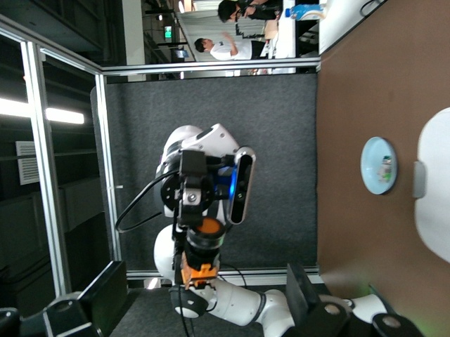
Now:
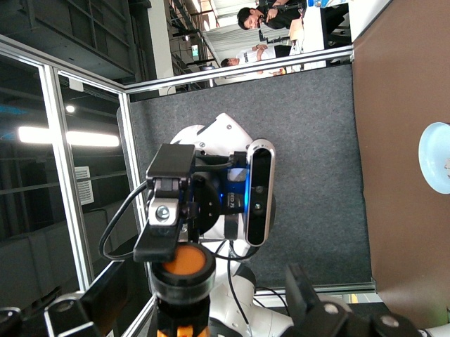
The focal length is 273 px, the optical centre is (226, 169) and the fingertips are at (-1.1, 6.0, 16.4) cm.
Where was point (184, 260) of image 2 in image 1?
[207, 225]
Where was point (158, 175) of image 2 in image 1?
[188, 173]
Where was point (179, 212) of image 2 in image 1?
[201, 197]
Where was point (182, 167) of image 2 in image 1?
[201, 169]
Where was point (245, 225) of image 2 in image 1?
[228, 208]
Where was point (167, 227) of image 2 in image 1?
[194, 206]
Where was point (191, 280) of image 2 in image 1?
[212, 236]
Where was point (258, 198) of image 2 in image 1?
[240, 189]
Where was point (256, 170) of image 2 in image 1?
[241, 170]
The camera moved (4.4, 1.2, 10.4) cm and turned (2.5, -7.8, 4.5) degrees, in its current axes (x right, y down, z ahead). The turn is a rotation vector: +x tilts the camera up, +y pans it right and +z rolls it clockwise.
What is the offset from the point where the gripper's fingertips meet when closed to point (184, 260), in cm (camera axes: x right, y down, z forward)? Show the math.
In image 1: (207, 225)
Lens distortion: small
With the camera's turn undone = (207, 225) rotated by (-2.5, 7.8, -4.5) degrees = (249, 237)
Shift in x = 249 − 184 = 65 px
Pixels from centre = 249 − 226 = 23 px
Depth = (focal length × move right − pixels from centre × move ahead) ÷ shift = (273 × 4.4 − 23 × 10.4) ÷ 65 = (1201.2 − 239.2) ÷ 65 = 962 ÷ 65 = 14.8 cm
Right of the camera = (x − centre x) × depth ÷ focal length = (184 − 226) × 14.8 ÷ 273 = -2.3 cm
Down from the camera = (y − centre y) × depth ÷ focal length = (260 − 169) × 14.8 ÷ 273 = 4.9 cm
From the fingertips = (right, down, depth) − fingertips = (-2.3, 4.9, 14.8) − (-1.1, 6.0, 16.4) = (-1.2, -1.1, -1.6) cm
Between the fingers? maybe
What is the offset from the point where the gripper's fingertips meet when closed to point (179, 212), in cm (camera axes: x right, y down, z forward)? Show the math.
In image 1: (201, 197)
Lens distortion: small
With the camera's turn undone = (201, 197) rotated by (-2.5, 7.8, -4.5) degrees = (241, 209)
Shift in x = 241 − 179 = 62 px
Pixels from centre = 241 − 226 = 15 px
Depth = (focal length × move right − pixels from centre × move ahead) ÷ shift = (273 × 4.4 − 15 × 10.4) ÷ 62 = (1201.2 − 156) ÷ 62 = 1045.2 ÷ 62 = 16.9 cm
Right of the camera = (x − centre x) × depth ÷ focal length = (179 − 226) × 16.9 ÷ 273 = -2.9 cm
Down from the camera = (y − centre y) × depth ÷ focal length = (212 − 169) × 16.9 ÷ 273 = 2.7 cm
From the fingertips = (right, down, depth) − fingertips = (-2.9, 2.7, 16.9) − (-1.1, 6.0, 16.4) = (-1.8, -3.3, 0.5) cm
Between the fingers? no
